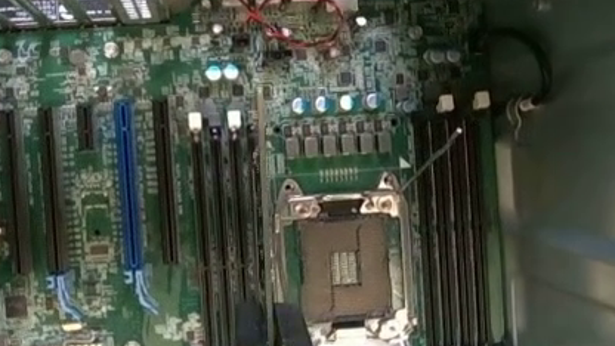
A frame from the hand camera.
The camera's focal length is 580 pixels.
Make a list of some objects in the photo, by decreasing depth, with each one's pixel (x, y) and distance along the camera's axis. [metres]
black RAM slot: [225, 256]; 0.324 m
black expansion slot: [161, 121]; 0.319 m
blue expansion slot: [123, 110]; 0.317 m
black expansion slot: [55, 237]; 0.317 m
black RAM slot: [83, 111]; 0.315 m
black RAM slot: [19, 240]; 0.314 m

